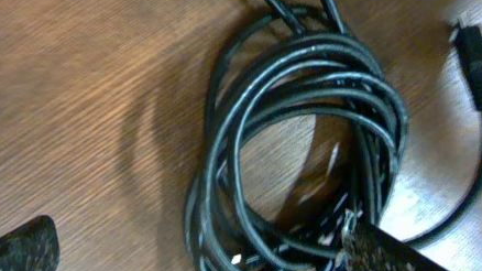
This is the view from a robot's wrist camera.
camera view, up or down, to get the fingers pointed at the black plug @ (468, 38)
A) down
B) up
B
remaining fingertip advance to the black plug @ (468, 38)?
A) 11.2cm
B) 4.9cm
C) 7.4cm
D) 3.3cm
A
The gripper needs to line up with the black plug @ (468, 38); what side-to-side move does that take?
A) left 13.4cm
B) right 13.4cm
B
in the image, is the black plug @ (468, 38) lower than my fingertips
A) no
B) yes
A
